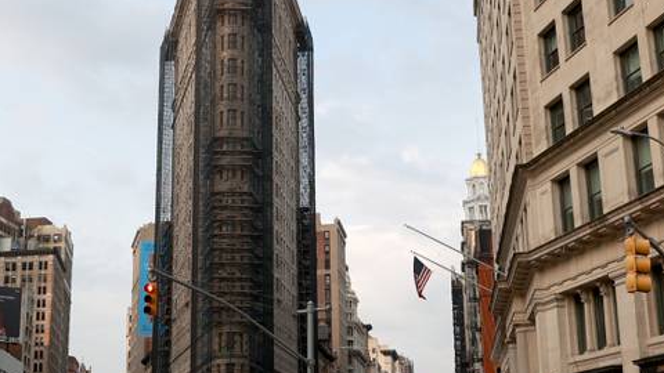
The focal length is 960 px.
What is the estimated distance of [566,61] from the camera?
43.1m

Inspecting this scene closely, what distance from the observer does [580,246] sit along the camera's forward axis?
40289mm

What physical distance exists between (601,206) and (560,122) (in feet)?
19.9

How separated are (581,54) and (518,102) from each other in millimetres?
7705

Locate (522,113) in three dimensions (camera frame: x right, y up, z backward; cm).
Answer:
(937, 356, -4785)

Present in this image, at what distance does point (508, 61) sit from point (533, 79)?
27.7 feet

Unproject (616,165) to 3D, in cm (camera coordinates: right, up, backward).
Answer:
(1115, 83, -3812)

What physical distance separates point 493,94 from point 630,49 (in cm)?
3157

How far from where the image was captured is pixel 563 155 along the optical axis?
42.2m

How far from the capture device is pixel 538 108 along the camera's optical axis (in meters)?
45.9

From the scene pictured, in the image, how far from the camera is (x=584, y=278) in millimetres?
40193

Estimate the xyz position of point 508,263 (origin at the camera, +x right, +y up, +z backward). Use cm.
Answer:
(1048, -459, -5743)

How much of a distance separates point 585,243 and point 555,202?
4.12 metres

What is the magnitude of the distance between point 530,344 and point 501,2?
19.6 metres

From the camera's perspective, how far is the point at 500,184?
2795 inches

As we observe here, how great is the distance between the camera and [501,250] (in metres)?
68.4

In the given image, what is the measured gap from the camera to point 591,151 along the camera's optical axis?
131ft

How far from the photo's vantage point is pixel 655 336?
35.6m
